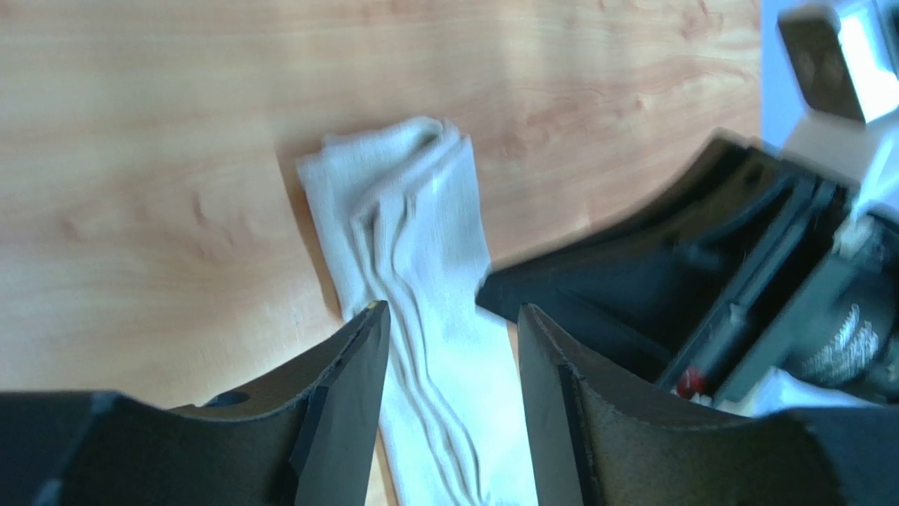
Question: Need to know: does aligning with the cloth at (388, 180) require a leftward move of the jaws?
a. Yes b. No
Answer: a.

Question: Advance the TCP 0.044 m along its approach direction: would it remain short of the cloth at (388, 180)?
a. No b. Yes
Answer: b.

